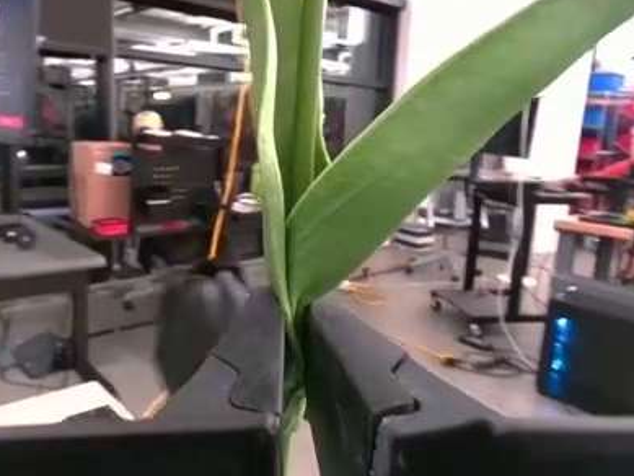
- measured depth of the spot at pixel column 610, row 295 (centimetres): 249
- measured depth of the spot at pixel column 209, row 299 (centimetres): 14
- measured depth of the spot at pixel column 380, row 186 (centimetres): 11
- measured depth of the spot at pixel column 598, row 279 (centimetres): 284
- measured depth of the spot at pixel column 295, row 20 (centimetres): 11
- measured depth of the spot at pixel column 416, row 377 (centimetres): 7
